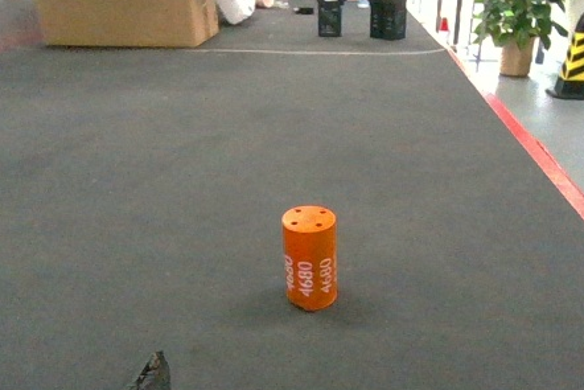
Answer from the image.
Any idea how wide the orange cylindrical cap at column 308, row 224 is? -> 42 millimeters
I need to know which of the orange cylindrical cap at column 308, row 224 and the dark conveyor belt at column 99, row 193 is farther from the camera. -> the dark conveyor belt
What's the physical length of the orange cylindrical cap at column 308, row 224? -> 88 millimeters
